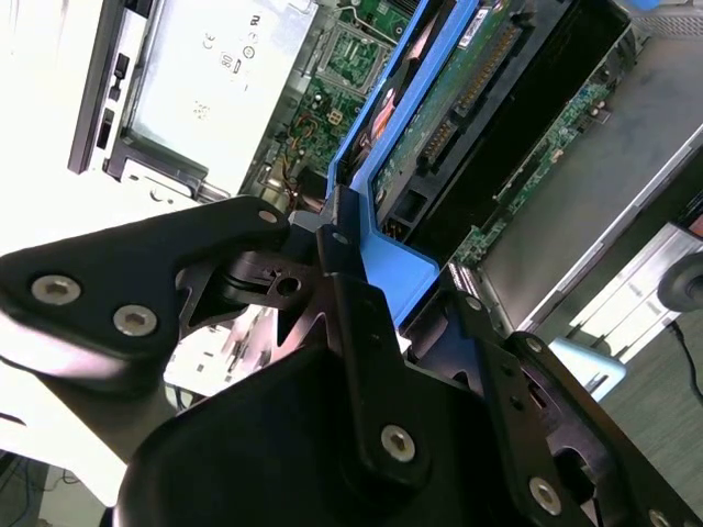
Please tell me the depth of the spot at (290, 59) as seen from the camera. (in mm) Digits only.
252

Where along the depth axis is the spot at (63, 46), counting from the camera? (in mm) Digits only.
236

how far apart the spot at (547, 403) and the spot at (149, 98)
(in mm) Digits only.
266

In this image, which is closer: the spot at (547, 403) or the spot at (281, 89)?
spot at (547, 403)

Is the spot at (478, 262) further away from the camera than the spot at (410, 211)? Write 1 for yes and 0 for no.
1

